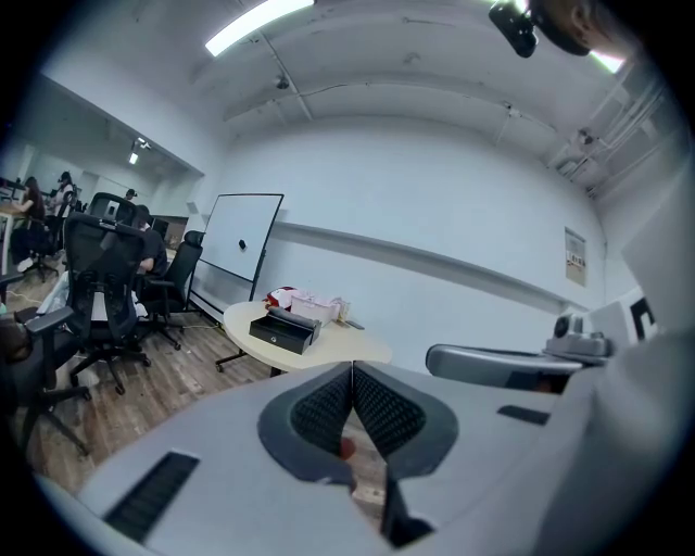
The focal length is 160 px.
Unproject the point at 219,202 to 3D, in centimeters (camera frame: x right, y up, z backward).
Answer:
(-168.5, 98.7, -171.9)

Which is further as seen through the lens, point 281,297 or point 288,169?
point 288,169

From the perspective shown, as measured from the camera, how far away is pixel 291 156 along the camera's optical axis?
65.94 inches

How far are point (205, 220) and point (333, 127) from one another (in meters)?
2.383

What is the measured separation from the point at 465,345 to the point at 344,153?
7.094 ft

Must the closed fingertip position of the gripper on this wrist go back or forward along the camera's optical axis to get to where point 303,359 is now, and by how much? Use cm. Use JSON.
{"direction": "forward", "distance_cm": 43.8}

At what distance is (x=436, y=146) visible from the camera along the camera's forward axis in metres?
1.244

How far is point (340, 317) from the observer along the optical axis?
1271 mm

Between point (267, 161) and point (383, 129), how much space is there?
151.0cm

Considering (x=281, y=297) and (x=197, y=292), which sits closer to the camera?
(x=281, y=297)

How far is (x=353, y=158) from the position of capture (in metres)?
1.454

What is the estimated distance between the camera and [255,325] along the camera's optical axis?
584mm

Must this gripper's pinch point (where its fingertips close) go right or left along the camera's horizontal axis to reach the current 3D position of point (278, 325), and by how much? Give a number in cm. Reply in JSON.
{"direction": "left", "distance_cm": 32.7}

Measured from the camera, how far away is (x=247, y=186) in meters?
1.827

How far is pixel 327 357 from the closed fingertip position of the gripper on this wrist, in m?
0.583

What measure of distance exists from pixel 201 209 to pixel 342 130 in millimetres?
2500

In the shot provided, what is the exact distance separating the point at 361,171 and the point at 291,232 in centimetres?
94.7

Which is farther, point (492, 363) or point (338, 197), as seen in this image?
point (338, 197)

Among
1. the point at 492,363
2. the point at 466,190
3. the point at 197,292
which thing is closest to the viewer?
the point at 492,363

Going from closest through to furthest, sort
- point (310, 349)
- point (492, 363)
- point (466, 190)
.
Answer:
point (492, 363)
point (310, 349)
point (466, 190)

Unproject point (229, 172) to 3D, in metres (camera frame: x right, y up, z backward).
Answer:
(-1.902, 1.695, -2.020)

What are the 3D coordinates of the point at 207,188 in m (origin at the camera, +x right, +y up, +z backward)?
(-2.367, 1.508, -2.059)

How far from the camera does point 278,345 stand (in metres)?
0.574

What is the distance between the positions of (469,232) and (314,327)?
52.72 inches

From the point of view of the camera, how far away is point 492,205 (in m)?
1.081

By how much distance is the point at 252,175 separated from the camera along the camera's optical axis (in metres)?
1.829

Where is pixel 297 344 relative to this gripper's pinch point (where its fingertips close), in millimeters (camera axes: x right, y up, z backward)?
(-200, -199, -464)
